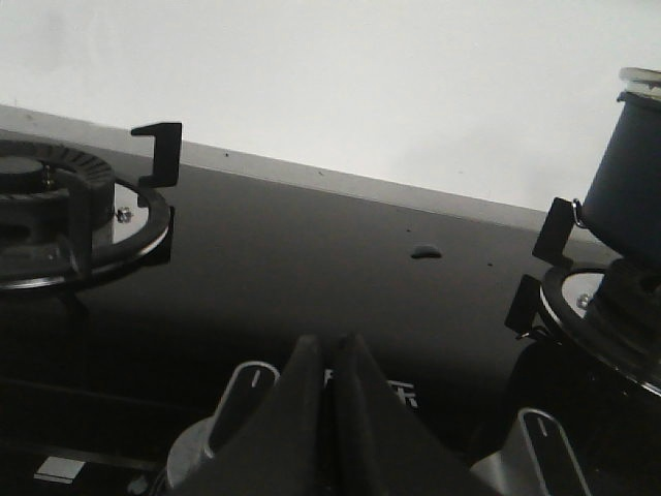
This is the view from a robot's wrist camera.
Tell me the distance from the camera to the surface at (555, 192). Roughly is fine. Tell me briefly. 0.58m from the camera.
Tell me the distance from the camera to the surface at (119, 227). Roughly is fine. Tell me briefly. 0.33m from the camera.
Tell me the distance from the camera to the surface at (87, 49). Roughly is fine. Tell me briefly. 0.53m from the camera.
